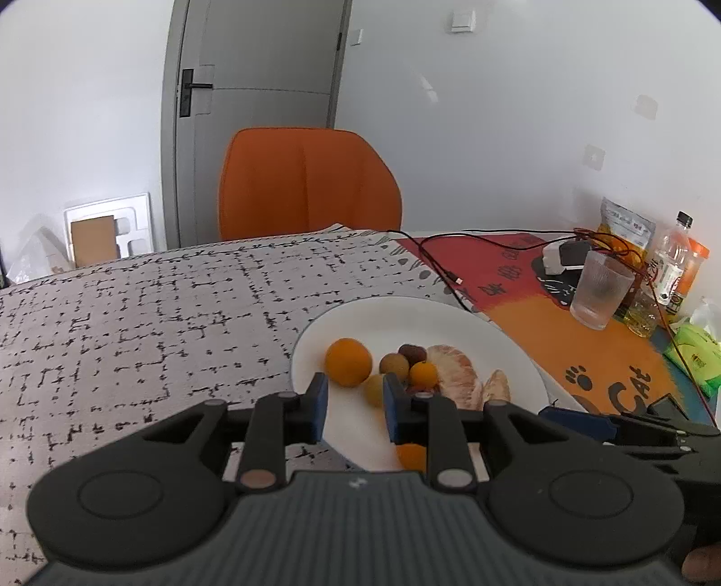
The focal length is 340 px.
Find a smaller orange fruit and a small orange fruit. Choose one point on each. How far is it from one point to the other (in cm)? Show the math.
Smaller orange fruit: at (424, 375), depth ≈ 25.8 cm
Small orange fruit: at (349, 363), depth ≈ 25.0 cm
Gap across the image ≈ 6.0 cm
Depth gap = 25.8 - 25.0 = 0.8 cm
Distance = √(gap across the image² + depth gap²) = √(6.0² + 0.8²) = 6.1 cm
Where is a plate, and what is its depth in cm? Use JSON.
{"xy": [381, 322], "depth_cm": 31.2}
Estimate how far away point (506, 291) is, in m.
0.477
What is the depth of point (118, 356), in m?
0.242
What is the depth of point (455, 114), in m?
0.938
